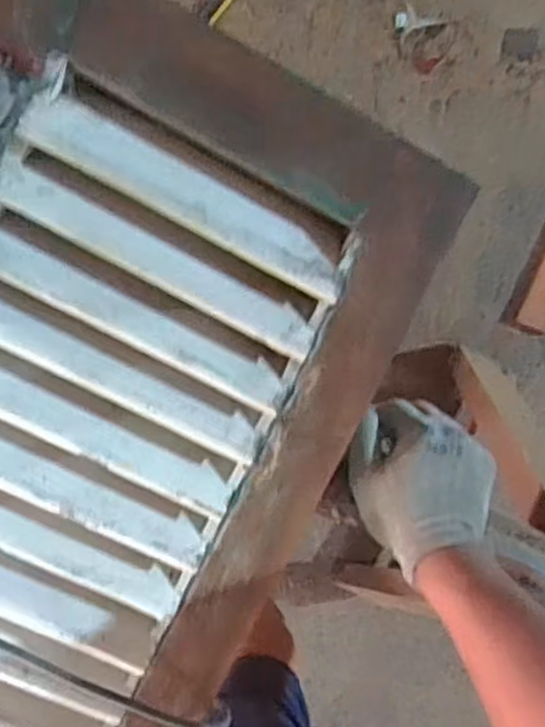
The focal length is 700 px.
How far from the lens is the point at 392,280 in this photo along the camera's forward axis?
47.5 cm

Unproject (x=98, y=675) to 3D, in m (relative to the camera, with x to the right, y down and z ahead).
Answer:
(-0.120, 0.215, 0.464)

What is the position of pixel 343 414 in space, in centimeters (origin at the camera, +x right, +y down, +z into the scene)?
(4.9, 3.6, 48.2)

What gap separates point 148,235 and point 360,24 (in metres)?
0.914

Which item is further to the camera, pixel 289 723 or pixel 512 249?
pixel 512 249

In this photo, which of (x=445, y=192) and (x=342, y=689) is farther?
(x=342, y=689)

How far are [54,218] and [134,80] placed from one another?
0.321 ft

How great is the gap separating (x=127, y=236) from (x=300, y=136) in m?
0.126

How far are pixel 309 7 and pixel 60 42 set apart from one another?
850mm

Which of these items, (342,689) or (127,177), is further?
(342,689)

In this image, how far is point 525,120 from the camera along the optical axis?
4.084 ft

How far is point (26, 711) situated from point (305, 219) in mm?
388

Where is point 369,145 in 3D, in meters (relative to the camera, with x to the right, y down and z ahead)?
(0.061, -0.136, 0.459)

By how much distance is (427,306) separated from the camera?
4.059ft

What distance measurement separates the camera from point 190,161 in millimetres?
470

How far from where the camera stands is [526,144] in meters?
1.250

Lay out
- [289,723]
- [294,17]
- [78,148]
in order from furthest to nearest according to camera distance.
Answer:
[294,17] → [289,723] → [78,148]

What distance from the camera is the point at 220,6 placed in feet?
3.848

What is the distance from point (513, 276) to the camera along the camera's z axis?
125.2cm

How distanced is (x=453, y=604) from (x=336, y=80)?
97.0cm

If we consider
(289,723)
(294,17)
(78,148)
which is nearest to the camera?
(78,148)

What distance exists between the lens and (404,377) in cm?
127.6

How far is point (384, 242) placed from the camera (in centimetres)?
47.2
